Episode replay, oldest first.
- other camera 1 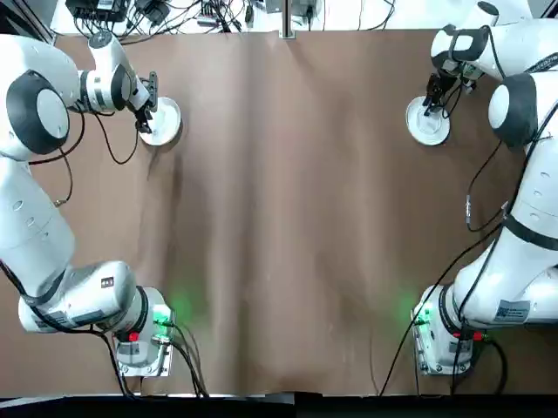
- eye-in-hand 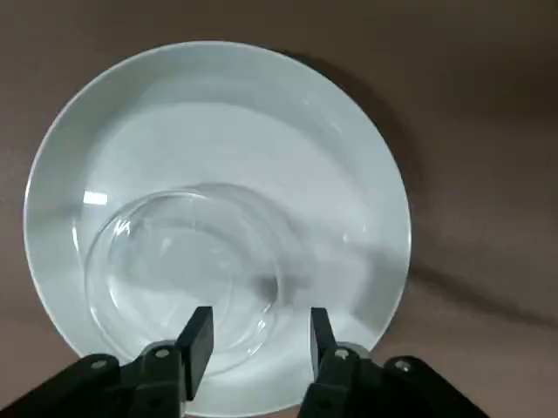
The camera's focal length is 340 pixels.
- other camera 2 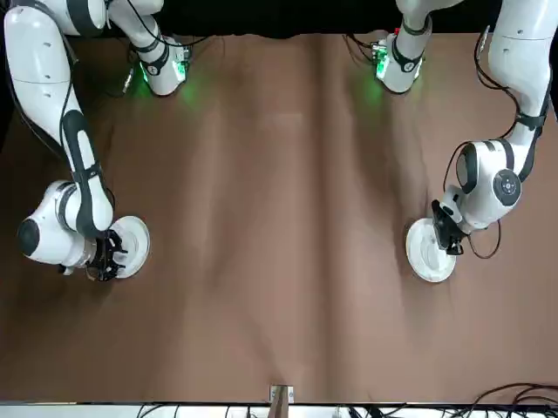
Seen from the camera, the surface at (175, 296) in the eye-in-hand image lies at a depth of 7.2 in.
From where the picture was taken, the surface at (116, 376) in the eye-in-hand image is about 4.0 in away.
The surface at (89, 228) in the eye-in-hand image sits 7.0 in from the camera.
